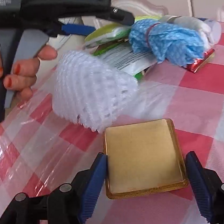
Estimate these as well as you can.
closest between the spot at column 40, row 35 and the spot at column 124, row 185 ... the spot at column 124, row 185
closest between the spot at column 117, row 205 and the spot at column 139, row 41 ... the spot at column 117, row 205
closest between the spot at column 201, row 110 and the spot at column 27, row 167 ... the spot at column 201, row 110
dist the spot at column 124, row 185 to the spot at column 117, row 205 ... 0.029 meters
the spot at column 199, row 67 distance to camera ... 0.182 meters
